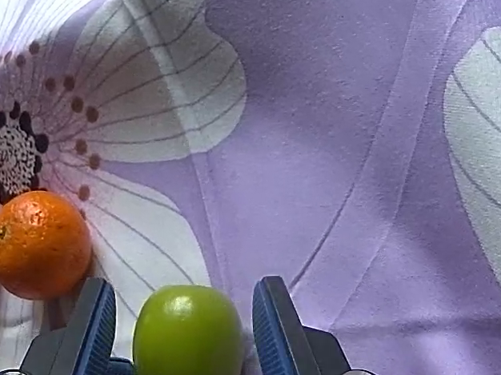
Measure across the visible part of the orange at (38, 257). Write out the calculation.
Physical span ≈ 4.0 cm
Edges: (38, 190), (38, 299)
Span in the image = 299 - 190 = 109 px
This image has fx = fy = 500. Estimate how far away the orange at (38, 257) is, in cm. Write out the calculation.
Depth = focal length × physical span / span in the image = 500 × 4.0 / 109 = 18.3 cm
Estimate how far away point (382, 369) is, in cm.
12.0
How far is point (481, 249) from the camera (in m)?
0.098
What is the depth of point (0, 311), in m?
0.211
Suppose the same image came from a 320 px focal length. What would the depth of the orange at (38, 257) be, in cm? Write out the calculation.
Depth = focal length × physical span / span in the image = 320 × 4.0 / 109 = 11.7 cm
